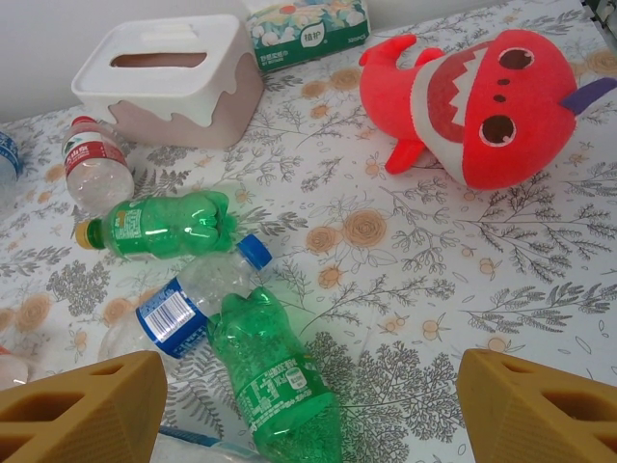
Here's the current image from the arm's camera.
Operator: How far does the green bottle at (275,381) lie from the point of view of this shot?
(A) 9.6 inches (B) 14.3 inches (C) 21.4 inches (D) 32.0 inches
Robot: (A)
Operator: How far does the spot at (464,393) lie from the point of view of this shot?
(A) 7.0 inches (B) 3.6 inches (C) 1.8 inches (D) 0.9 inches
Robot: (B)
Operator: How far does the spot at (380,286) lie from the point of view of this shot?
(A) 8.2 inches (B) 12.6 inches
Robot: (B)
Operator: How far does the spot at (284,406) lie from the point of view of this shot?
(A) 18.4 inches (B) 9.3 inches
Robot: (B)
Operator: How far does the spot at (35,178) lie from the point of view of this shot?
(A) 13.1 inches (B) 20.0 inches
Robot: (B)
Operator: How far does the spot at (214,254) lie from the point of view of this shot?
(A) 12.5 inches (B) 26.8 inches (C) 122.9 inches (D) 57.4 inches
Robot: (A)
